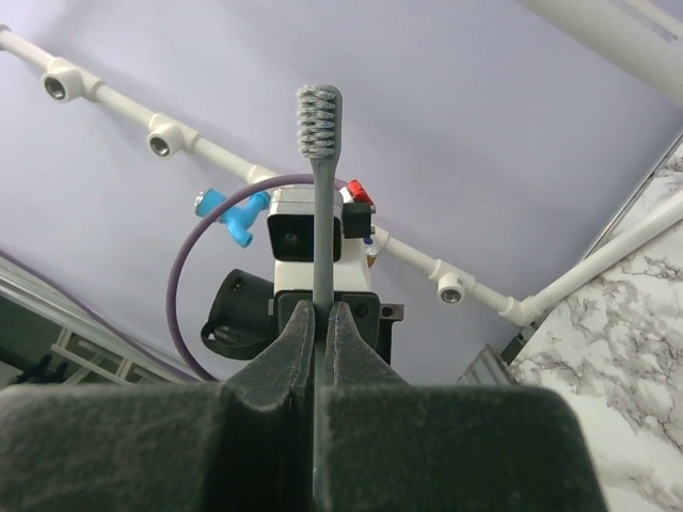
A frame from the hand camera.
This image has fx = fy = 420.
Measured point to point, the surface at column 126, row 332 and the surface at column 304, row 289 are 592 mm apart.
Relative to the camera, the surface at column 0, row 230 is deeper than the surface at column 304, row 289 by 424 mm.
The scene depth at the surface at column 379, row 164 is 621 mm.
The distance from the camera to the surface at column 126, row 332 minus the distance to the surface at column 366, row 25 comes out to 139 mm.
